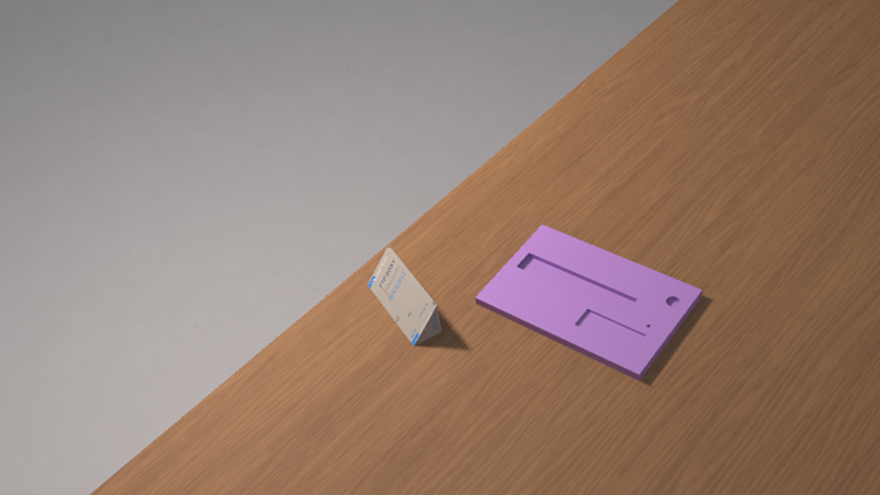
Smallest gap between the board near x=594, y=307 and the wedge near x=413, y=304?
55 mm
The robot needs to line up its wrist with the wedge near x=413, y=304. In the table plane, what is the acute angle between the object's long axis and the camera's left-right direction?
60°
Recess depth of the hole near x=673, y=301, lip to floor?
5 mm
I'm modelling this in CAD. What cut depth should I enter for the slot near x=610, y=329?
4 mm
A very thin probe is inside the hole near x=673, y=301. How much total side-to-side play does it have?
16 mm
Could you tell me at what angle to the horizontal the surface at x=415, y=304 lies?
51°
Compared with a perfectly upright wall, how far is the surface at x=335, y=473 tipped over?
90°
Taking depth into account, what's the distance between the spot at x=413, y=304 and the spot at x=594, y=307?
208 mm
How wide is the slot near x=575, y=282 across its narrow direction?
28 mm
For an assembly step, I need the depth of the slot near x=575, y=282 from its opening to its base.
7 mm
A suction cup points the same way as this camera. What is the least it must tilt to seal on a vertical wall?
44°
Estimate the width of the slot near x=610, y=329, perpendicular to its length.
28 mm
